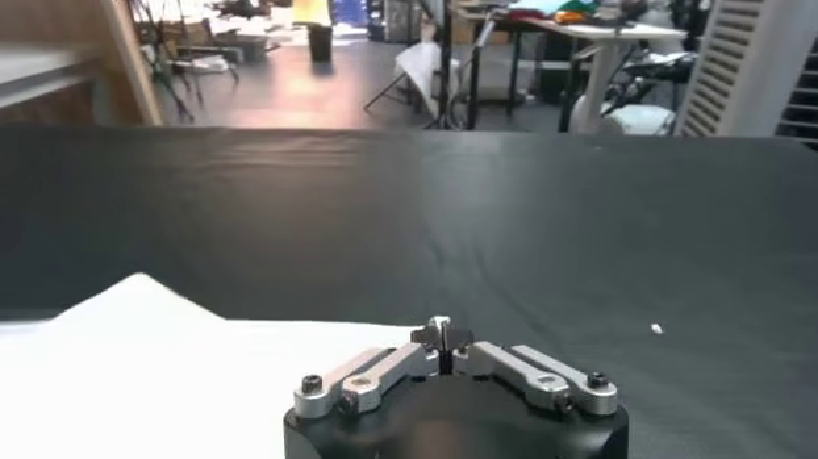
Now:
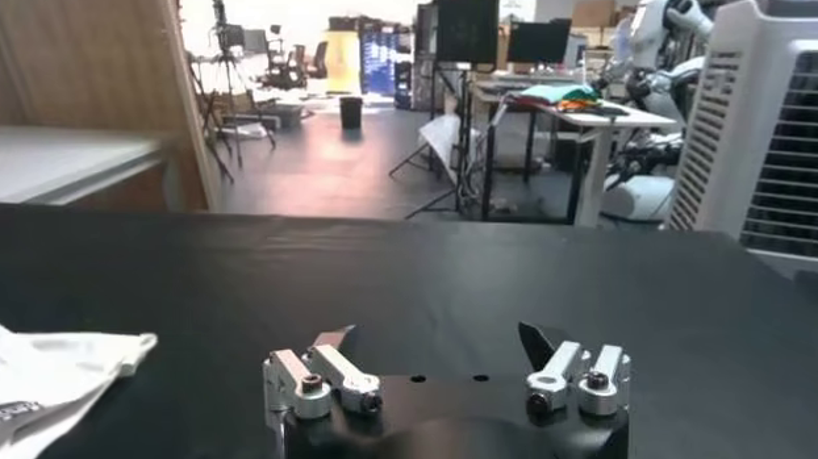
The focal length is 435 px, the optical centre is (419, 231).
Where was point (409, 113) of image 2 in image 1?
[384, 45]
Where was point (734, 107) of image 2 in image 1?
[772, 1]
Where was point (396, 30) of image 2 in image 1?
out of view
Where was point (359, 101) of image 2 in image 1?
[329, 31]
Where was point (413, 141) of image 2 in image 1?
[389, 73]
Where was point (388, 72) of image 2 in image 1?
[359, 1]
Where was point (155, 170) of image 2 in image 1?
[79, 90]
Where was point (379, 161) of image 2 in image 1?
[353, 95]
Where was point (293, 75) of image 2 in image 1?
[254, 1]
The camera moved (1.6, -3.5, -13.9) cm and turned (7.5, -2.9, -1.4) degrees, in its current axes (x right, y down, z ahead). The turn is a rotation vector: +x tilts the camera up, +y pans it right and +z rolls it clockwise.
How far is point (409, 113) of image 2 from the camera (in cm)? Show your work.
Same point in image 1: (384, 45)
Lens distortion: small
Corrected for the turn = (384, 45) rotated by (-7.5, 2.9, 1.4) degrees = (411, 109)
Parallax in y = 109 - 113 = -4 px, too small to triangulate
Depth by eye ≈ 598.8 cm
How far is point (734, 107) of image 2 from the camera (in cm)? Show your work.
Same point in image 1: (772, 1)
Lens distortion: small
Corrected for the turn = (772, 1) rotated by (-7.5, 2.9, 1.4) degrees = (793, 70)
Parallax in x = 793 - 734 = 59 px
Pixels from centre = 793 - 419 = 374 px
Depth = (focal length · move right - pixels from centre · move ahead) / parallax = (435 · 1.6 - 374 · (-13.9)) / 59 = (696 - (-5198.6)) / 59 = 5894.6 / 59 = 99.9 cm
